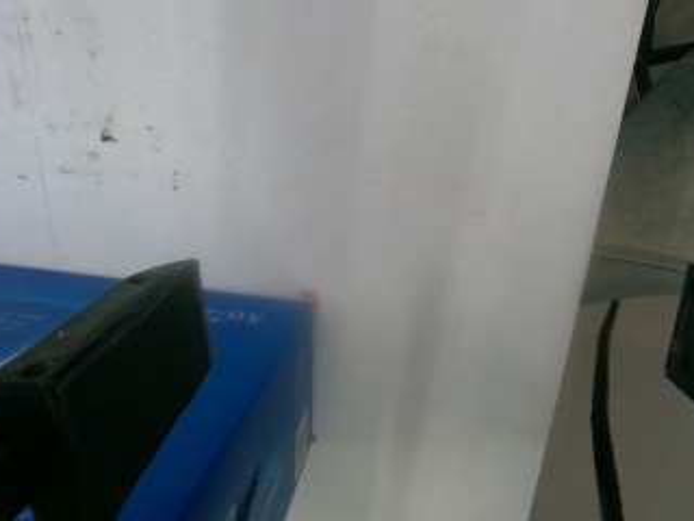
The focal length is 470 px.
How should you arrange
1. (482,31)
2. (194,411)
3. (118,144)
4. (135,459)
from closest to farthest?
(135,459), (194,411), (482,31), (118,144)

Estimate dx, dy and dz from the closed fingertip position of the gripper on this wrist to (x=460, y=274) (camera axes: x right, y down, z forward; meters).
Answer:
(0.040, 0.000, 0.132)

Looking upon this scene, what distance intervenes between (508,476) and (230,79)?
0.271 m

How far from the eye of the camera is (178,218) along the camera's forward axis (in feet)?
0.866

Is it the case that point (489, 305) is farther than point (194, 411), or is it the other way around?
point (489, 305)

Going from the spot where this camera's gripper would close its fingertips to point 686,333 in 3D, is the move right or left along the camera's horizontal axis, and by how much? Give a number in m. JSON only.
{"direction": "right", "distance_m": 0.044}

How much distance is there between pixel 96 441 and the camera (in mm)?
67

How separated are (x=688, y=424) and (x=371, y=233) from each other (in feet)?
3.665

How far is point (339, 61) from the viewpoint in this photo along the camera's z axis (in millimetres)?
223

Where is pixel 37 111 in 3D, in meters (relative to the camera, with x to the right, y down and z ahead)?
(-0.159, -0.077, 0.259)

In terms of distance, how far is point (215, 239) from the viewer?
26.4 centimetres

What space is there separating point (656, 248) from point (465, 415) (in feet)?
0.653

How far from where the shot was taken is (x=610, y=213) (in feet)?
1.101

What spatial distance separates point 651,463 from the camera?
1025 mm

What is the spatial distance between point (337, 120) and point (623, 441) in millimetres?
1122

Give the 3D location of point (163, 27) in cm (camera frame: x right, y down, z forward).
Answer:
(-8.7, -11.2, 23.3)

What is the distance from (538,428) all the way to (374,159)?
0.179 m

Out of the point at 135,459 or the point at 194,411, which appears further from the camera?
the point at 194,411

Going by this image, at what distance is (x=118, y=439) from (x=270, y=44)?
0.201 meters

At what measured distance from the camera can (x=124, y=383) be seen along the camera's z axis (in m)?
0.072

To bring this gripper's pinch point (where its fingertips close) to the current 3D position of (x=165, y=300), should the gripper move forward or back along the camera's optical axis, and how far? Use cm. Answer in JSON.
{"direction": "back", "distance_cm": 2.9}

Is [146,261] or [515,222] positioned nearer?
[515,222]

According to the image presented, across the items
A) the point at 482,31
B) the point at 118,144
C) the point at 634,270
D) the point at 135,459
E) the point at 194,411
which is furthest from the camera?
the point at 634,270

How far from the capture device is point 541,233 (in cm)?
23.0

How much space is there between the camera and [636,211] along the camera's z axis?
32.9cm

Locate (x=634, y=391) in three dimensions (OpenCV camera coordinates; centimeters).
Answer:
(63.0, 28.8, 97.4)

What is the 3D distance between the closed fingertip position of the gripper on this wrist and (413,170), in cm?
13.2
